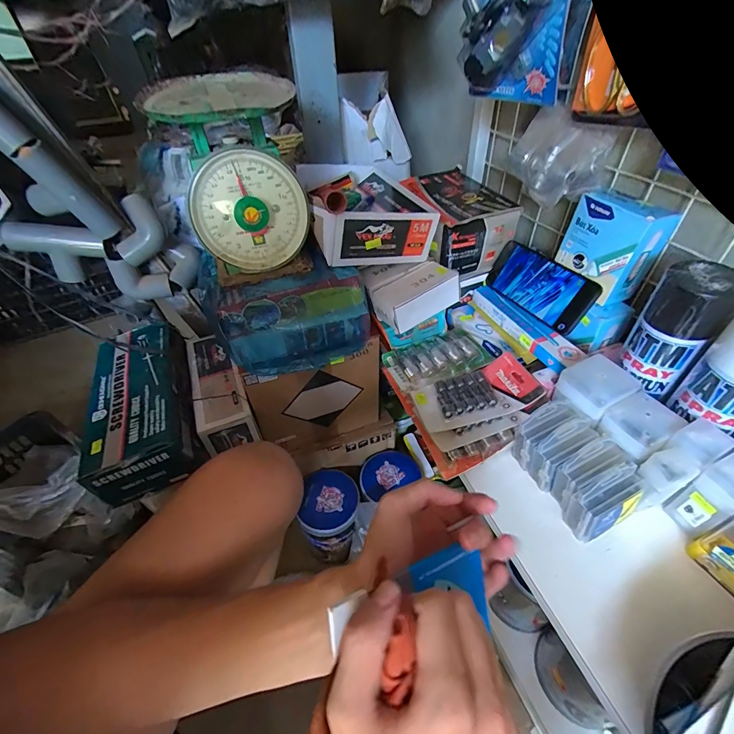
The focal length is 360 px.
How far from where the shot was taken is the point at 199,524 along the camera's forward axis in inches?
12.12

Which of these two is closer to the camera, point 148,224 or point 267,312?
point 267,312

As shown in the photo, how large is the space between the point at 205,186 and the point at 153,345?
0.295 meters

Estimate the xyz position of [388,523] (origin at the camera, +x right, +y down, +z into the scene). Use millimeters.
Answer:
(16, 115, 263)

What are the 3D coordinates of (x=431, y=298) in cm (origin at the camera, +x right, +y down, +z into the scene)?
(8.9, -9.5, 49.9)

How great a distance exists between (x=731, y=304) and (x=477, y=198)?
36.1 centimetres

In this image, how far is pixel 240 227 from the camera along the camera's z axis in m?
0.450

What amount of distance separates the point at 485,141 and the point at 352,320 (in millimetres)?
455

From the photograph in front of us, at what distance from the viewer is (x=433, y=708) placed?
0.162m

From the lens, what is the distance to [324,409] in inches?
23.82

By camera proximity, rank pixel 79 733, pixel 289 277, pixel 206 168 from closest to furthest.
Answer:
pixel 79 733, pixel 206 168, pixel 289 277

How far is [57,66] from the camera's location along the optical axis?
1.737ft

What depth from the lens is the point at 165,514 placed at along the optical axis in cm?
31.7

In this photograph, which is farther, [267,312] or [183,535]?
[267,312]

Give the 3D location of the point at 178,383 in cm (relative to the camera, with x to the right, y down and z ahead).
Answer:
(-28.7, 2.6, 54.7)

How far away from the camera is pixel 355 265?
1.646ft

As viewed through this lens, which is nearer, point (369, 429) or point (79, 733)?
point (79, 733)

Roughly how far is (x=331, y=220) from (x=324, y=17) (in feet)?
1.010

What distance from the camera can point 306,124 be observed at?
60.2cm

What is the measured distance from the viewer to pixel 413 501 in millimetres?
275

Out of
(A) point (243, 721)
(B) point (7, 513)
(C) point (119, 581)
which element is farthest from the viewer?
(B) point (7, 513)

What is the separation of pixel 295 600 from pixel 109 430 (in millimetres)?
393

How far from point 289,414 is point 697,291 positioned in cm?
51.5
